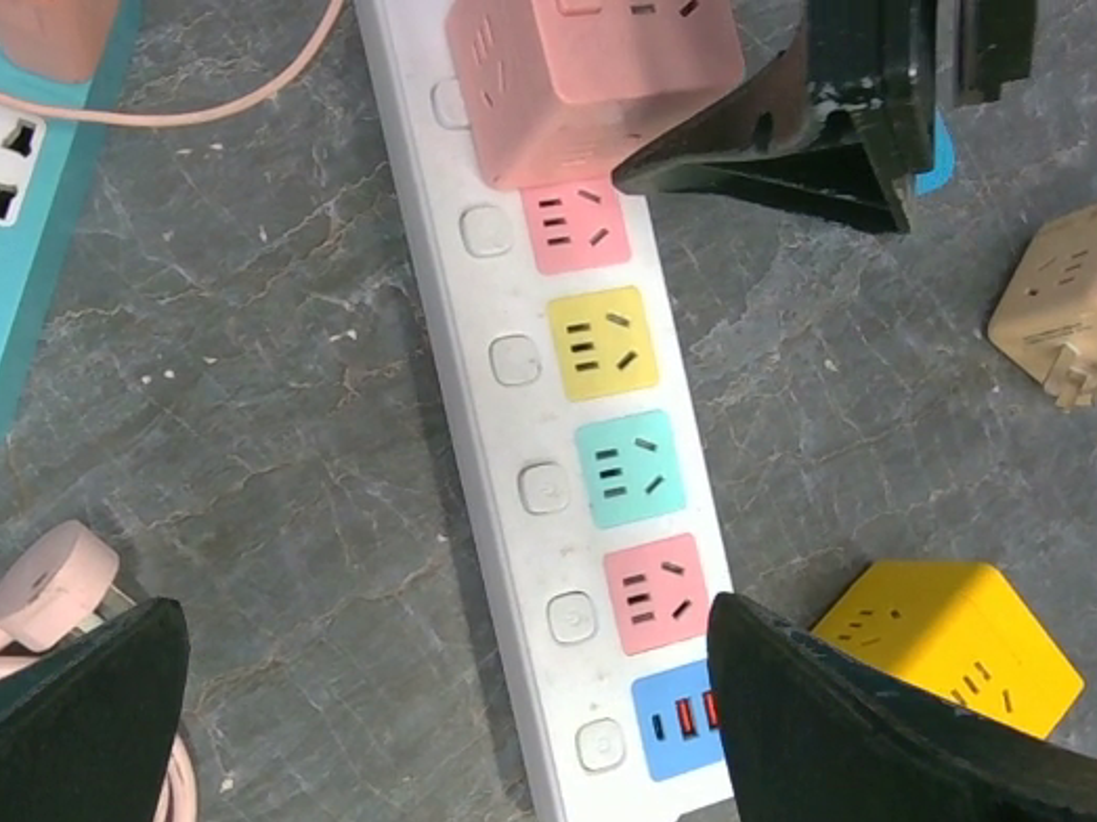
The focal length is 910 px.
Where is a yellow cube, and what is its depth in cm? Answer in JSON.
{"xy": [932, 619], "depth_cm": 29.4}
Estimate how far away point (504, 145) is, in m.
0.265
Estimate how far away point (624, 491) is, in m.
0.295
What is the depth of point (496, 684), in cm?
31.3
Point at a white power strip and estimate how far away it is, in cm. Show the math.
Location: (548, 326)
Opposite edges: (452, 428), (683, 377)
Size in pixels = √((683 - 452)² + (428 - 377)²) = 237 px
Physical size ≈ 8.0 cm
Depth = focal length × physical size / size in pixels = 910 × 8.0 / 237 = 30.7 cm
